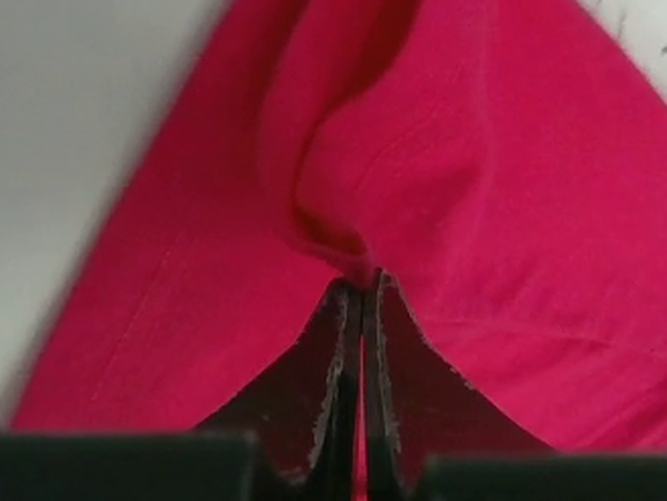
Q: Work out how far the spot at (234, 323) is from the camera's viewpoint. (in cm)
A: 17.0 centimeters
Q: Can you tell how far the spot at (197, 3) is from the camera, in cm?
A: 13.0 centimeters
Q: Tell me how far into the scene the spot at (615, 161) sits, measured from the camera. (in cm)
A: 22.9 centimeters
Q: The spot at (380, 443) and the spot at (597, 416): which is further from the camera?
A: The spot at (597, 416)
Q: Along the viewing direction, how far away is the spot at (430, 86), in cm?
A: 16.2 centimeters
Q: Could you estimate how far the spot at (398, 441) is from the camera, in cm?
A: 7.5 centimeters
